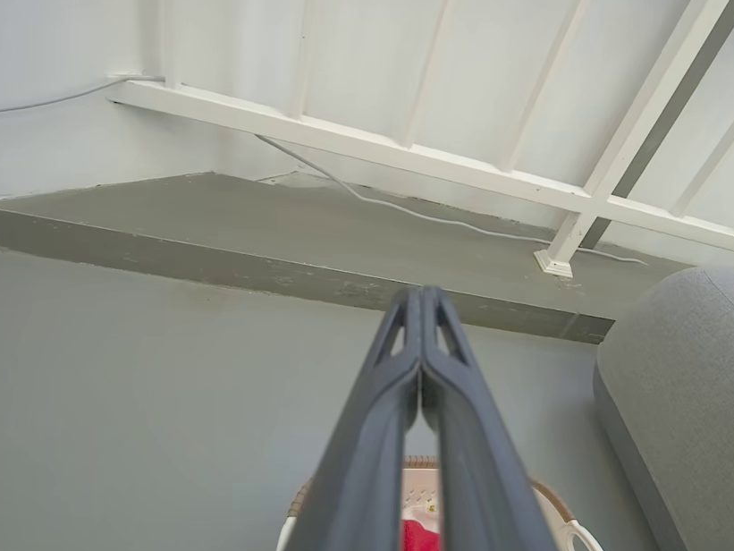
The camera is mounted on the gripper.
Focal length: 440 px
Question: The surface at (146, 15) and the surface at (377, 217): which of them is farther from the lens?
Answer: the surface at (377, 217)

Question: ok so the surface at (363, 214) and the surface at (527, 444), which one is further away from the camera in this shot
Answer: the surface at (363, 214)

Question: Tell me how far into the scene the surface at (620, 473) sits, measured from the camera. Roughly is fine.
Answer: about 61 cm

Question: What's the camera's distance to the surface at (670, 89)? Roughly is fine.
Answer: about 66 cm

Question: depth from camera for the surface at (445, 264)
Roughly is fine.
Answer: about 81 cm

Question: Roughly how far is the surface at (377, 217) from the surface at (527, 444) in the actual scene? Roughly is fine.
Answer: about 49 cm

